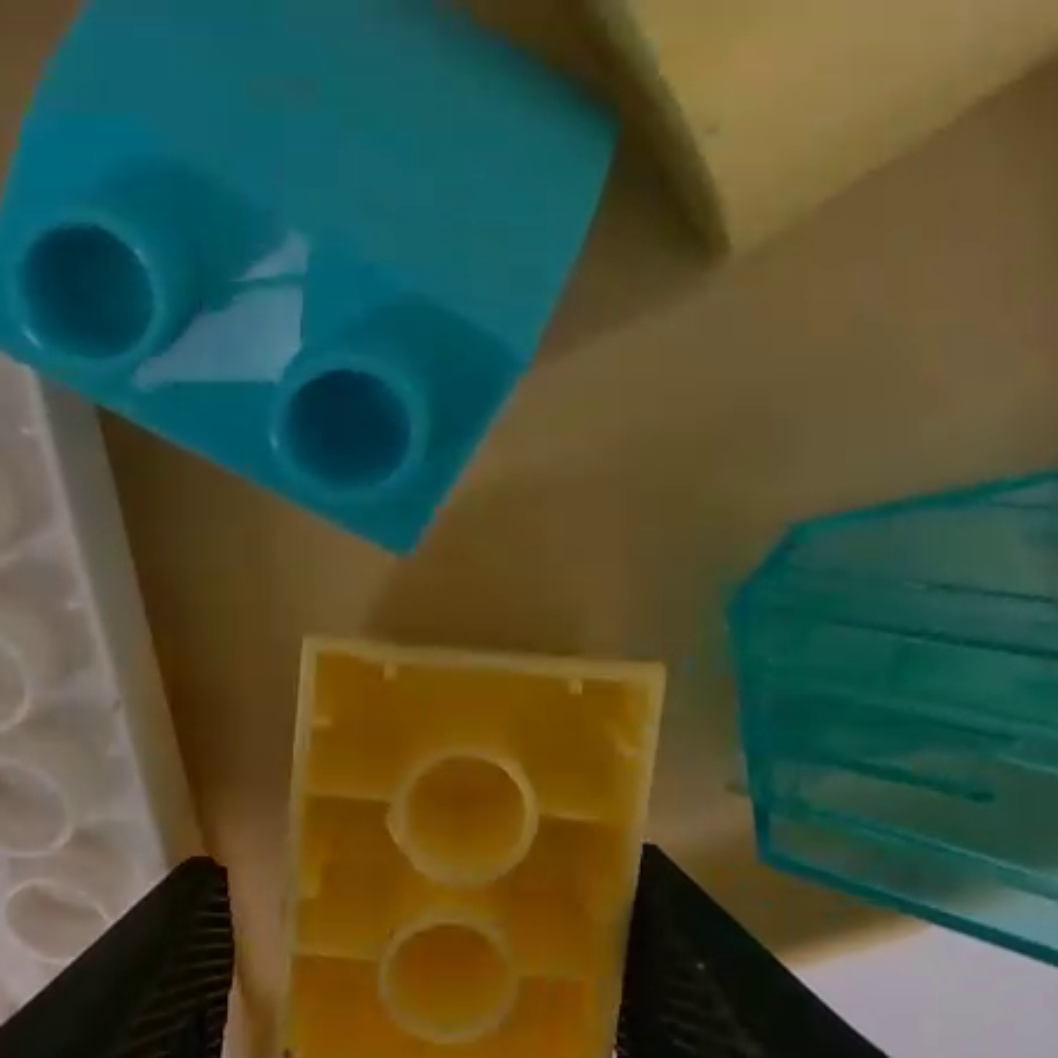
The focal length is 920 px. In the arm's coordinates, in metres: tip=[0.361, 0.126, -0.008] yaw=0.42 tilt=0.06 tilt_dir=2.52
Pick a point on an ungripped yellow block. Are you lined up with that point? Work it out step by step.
Ungripped yellow block: at (453, 904)
Spot straight below the gripper: (421, 904)
Offset right in the image ~ 0.004 m
Offset up in the image ~ 0.010 m
Image right, in the arm's axes = (cos(yaw), sin(yaw)) = (cos(0.42), sin(0.42)) = (0.913, 0.408)
Image up, in the arm's axes = (-sin(yaw), cos(yaw)) = (-0.408, 0.913)
Move = offset right * image right + offset up * image up = 0.004 * (0.913, 0.408) + 0.010 * (-0.408, 0.913) = (0.000, 0.011) m
Target = tip + move = (0.361, 0.126) + (0.000, 0.011) = (0.361, 0.137) m
Distance to move = sqrt(0.000**2 + 0.011**2) = 0.011 m
Lined up (within 0.02 m)? 0.011 < 0.02, so yes
